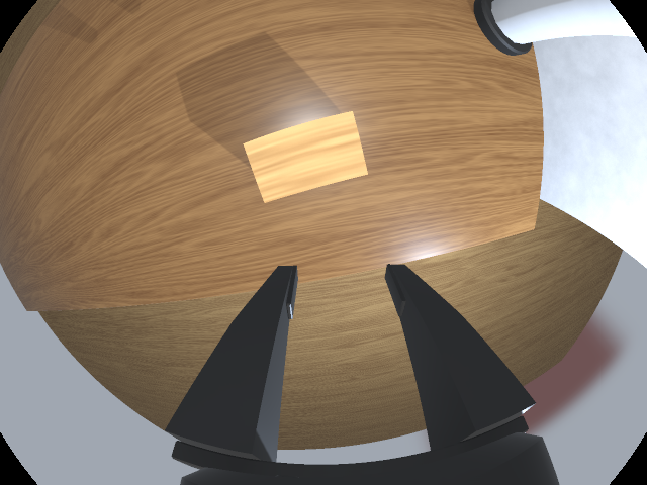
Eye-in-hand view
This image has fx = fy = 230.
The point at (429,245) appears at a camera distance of 11 in.
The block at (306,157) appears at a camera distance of 7 in.
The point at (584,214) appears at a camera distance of 10 in.
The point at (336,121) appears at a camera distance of 6 in.
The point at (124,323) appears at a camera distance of 54 in.
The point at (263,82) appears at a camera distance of 7 in.
